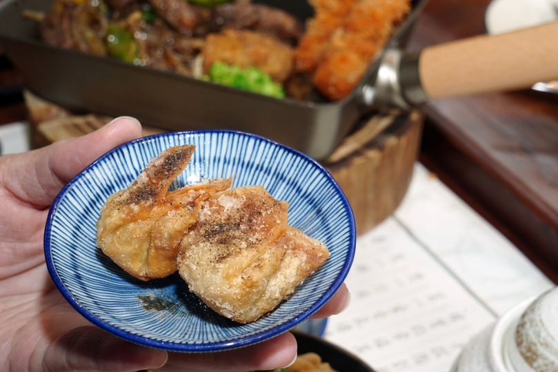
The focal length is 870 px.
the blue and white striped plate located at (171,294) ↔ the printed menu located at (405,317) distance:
18 centimetres.
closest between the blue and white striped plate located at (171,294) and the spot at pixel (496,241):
The blue and white striped plate located at (171,294).
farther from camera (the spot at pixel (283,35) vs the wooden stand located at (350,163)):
The spot at pixel (283,35).
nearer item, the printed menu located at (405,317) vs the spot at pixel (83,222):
The spot at pixel (83,222).
